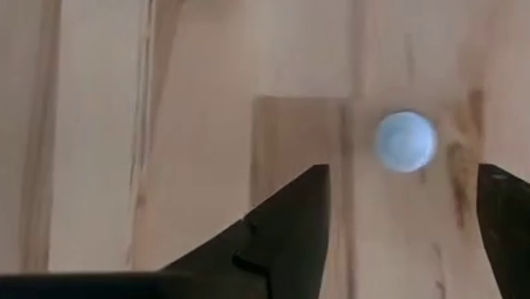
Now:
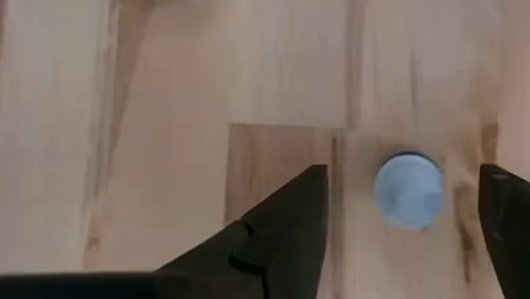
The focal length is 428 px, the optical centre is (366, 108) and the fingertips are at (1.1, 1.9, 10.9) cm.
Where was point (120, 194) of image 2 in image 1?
[162, 159]
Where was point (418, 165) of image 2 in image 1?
[414, 120]
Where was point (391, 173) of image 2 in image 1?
[389, 125]
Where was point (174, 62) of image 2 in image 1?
[203, 46]
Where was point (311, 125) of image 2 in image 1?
[323, 96]
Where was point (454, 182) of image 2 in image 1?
[447, 141]
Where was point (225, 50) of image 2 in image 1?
[247, 35]
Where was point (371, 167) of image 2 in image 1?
[375, 129]
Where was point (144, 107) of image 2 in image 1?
[179, 85]
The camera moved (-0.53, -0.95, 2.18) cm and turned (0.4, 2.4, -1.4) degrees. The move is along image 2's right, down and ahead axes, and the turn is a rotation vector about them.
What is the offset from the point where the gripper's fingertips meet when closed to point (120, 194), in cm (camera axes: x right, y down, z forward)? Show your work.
Same point in image 1: (162, 159)
Lens distortion: small
Corrected for the turn = (162, 159) rotated by (-0.4, -2.4, 1.4) degrees = (138, 158)
Disparity in y = 158 - 194 = -36 px
Pixels from centre = 158 - 108 = 50 px
Depth = (focal length · move down - pixels from centre · move ahead) / disparity = (428 · (-0.95) - 50 · 2.18) / (-36) = (-406.6 - 109) / (-36) = -515.6 / (-36) = 14.3 cm
Right of the camera = (x - centre x) · depth / focal length = (120 - 366) · 14.3 / 428 = -8.2 cm
Down from the camera = (y - centre y) · depth / focal length = (194 - 108) · 14.3 / 428 = 2.9 cm
From the fingertips = (right, down, depth) - fingertips = (-8.2, 2.9, 14.3) - (1.1, 1.9, 10.9) = (-9.3, 1.0, 3.4) cm
Between the fingers? no
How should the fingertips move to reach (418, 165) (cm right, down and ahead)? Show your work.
Same point in image 1: (414, 120)
Lens distortion: small
Corrected for the turn = (414, 120) rotated by (-0.4, -2.4, 1.4) degrees = (396, 124)
Disparity in y = 124 - 165 = -41 px
Pixels from centre = 124 - 108 = 16 px
Depth = (focal length · move down - pixels from centre · move ahead) / disparity = (428 · (-0.95) - 16 · 2.18) / (-41) = (-406.6 - 34.88) / (-41) = -441.48 / (-41) = 10.8 cm
Right of the camera = (x - centre x) · depth / focal length = (418 - 366) · 10.8 / 428 = 1.3 cm
Down from the camera = (y - centre y) · depth / focal length = (165 - 108) · 10.8 / 428 = 1.4 cm
From the fingertips = (right, down, depth) - fingertips = (1.3, 1.4, 10.8) - (1.1, 1.9, 10.9) = (0.2, -0.5, -0.1) cm
Between the fingers? yes
